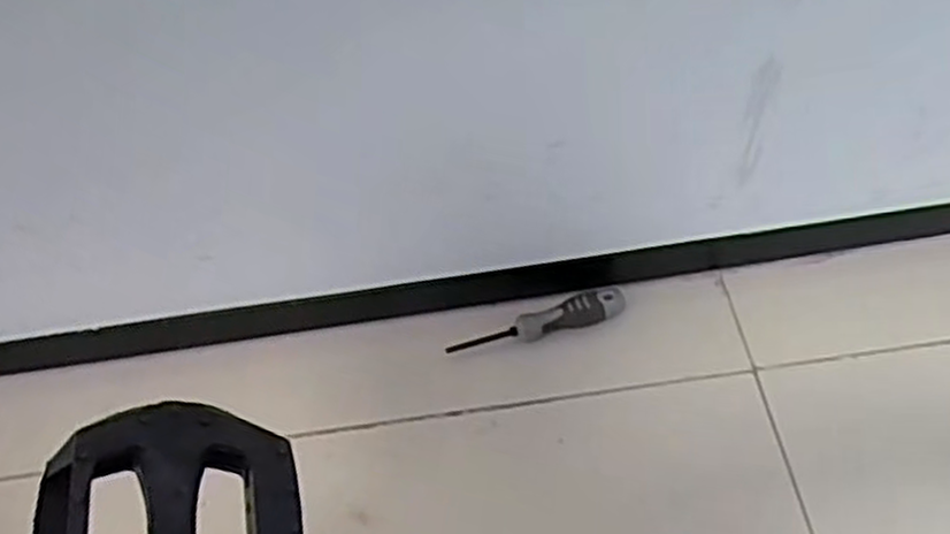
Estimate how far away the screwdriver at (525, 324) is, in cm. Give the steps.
Edges: (444, 349), (625, 298)
Physical span across the line of sight ≈ 19.6 cm
Apparent span = √((625 - 444)² + (349 - 298)²) = 188 px
Focal length ≈ 880 px
Distance from the camera = focal length × physical span / apparent span = 880 × 19.6 / 188 = 91.7 cm
